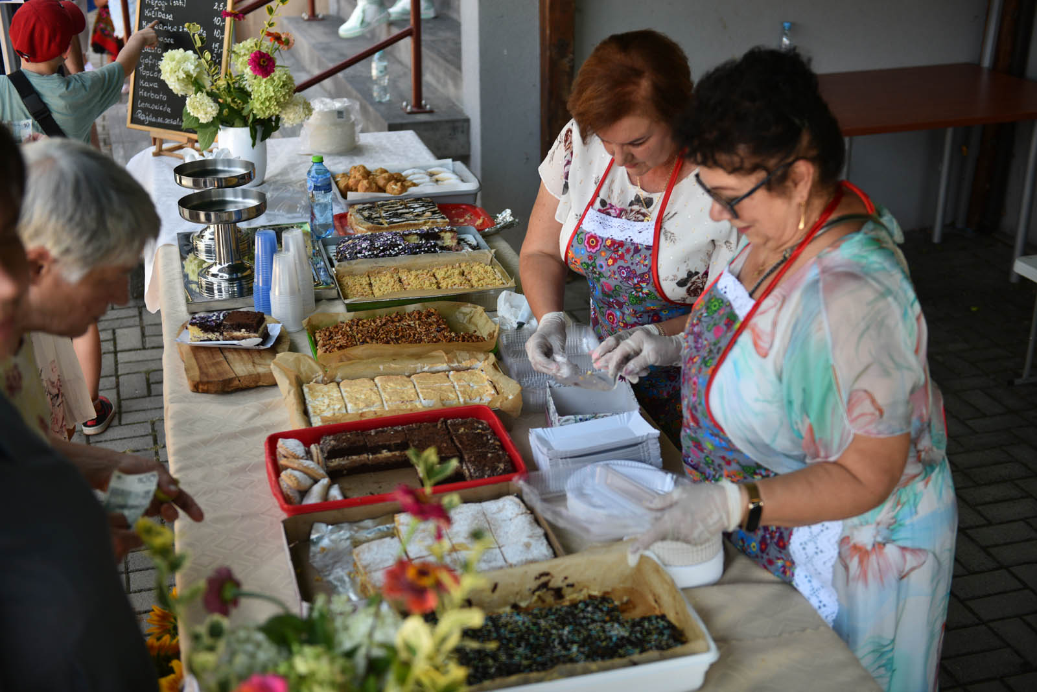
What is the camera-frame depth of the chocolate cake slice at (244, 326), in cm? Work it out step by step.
Edge pixels: (222, 325), (266, 325)
True size across the view ~ 12.6 cm
Size in the image = 266 - 222 = 44 px
Focal length ~ 910 px
Distance from the camera = focal length * true size / size in the image = 910 * 12.6 / 44 = 260.6 cm
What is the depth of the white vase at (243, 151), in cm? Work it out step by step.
Edge pixels: (221, 126), (262, 183)
True size across the view ~ 30.1 cm
Size in the image = sqrt((262 - 221)**2 + (183 - 126)**2) = 70 px
Distance from the camera = focal length * true size / size in the image = 910 * 30.1 / 70 = 391.3 cm
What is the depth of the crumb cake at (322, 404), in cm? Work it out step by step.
Edge pixels: (320, 383), (329, 423)
True size across the view ~ 10.3 cm
Size in the image = sqrt((329 - 320)**2 + (423 - 383)**2) = 41 px
Distance from the camera = focal length * true size / size in the image = 910 * 10.3 / 41 = 228.6 cm
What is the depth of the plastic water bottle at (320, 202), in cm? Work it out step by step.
Edge pixels: (317, 155), (321, 238)
True size across the view ~ 31.5 cm
Size in the image = sqrt((321 - 317)**2 + (238 - 155)**2) = 83 px
Distance from the camera = focal length * true size / size in the image = 910 * 31.5 / 83 = 345.4 cm
